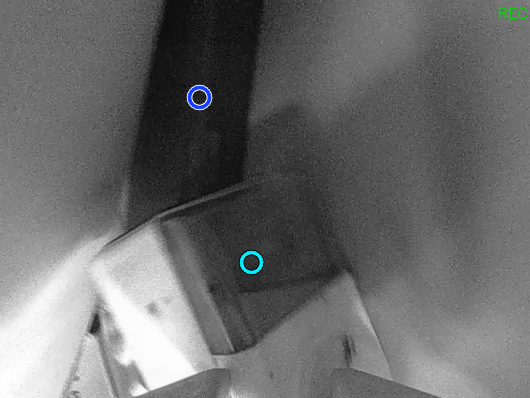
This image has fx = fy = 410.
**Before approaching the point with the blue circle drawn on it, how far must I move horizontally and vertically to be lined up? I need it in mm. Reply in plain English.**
The move is 22 mm to the left and 58 mm up.

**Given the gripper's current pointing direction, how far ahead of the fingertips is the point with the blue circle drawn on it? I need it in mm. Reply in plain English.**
Still 46 mm.

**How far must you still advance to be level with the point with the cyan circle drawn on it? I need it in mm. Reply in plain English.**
Estimated 14 mm.

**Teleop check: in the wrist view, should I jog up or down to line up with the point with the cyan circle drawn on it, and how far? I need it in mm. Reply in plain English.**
Move 25 mm up.

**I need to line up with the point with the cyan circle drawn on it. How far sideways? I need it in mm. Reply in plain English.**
It's 7 mm to the left.

